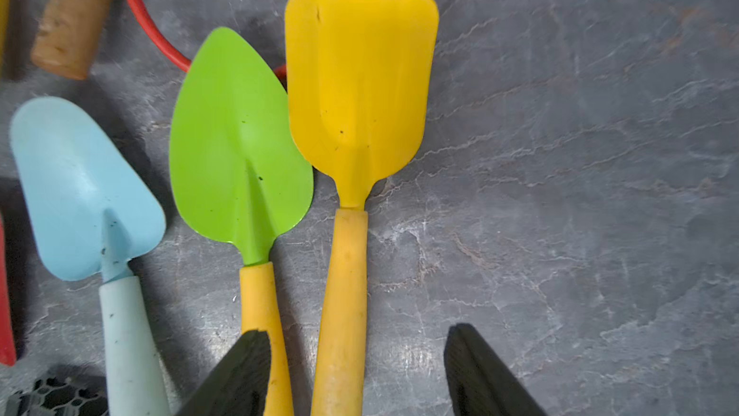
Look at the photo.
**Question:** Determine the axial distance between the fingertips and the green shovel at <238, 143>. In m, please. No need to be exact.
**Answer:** 0.10m

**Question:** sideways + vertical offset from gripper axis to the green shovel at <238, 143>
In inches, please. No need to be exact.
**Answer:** Left: 3in / up: 1in

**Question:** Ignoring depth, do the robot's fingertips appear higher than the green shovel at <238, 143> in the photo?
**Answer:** No

